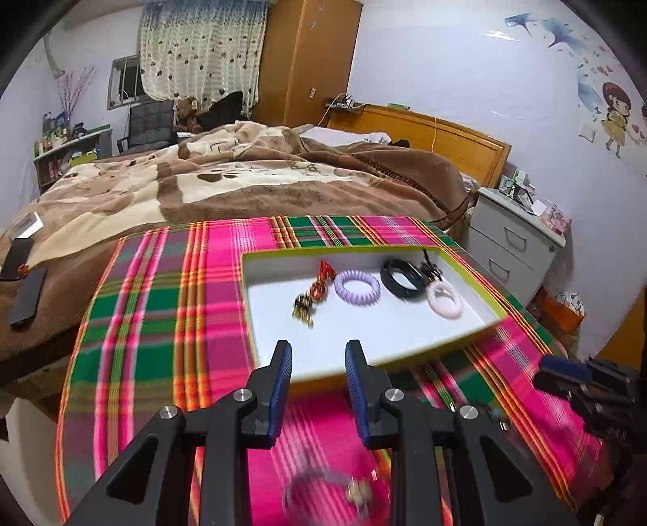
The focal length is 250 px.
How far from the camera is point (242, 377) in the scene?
17.6 centimetres

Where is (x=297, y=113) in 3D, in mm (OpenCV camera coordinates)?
(-183, -1350, 1643)

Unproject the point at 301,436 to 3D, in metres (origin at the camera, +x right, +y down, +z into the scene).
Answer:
(-0.014, 0.106, 0.148)

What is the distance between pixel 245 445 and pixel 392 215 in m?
0.665

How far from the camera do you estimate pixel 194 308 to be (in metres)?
0.221

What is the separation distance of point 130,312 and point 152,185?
57.0cm

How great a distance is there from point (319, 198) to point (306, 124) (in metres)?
1.455

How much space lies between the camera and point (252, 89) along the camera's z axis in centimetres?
183.6

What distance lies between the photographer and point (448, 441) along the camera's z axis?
0.062 m

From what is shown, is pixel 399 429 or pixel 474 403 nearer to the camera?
pixel 399 429

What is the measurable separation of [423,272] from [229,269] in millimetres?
247

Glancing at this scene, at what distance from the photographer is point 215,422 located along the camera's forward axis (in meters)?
0.062

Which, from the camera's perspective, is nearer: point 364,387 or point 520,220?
point 364,387

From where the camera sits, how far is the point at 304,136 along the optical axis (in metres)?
1.530

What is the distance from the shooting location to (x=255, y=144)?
3.407 ft

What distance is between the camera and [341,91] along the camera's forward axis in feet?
5.465

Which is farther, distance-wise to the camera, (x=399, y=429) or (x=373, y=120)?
(x=373, y=120)
